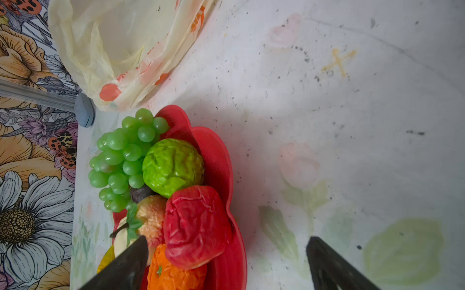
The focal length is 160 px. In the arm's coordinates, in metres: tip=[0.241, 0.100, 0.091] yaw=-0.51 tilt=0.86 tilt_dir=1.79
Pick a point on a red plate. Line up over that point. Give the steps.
Red plate: pixel (226, 275)
Going straight down, the gripper lands at: (277, 218)
Offset right in the picture: about -0.042 m
Offset up in the picture: about -0.050 m
Picture right, in the arm's axes = (cos(yaw), sin(yaw)) = (cos(-0.51), sin(-0.51)) = (0.873, -0.488)
Picture up, in the arm's axes = (-sin(yaw), cos(yaw)) = (0.488, 0.873)
Move = offset right * picture right + offset up * picture up = -0.042 * (0.873, -0.488) + (-0.050) * (0.488, 0.873) = (-0.061, -0.023) m
Target = tip + move = (0.241, 0.100) + (-0.061, -0.023) = (0.180, 0.077) m
Length of the move = sqrt((-0.061)^2 + (-0.023)^2) = 0.065 m
Lined up before moving (within 0.02 m)? 0.065 >= 0.02, so no
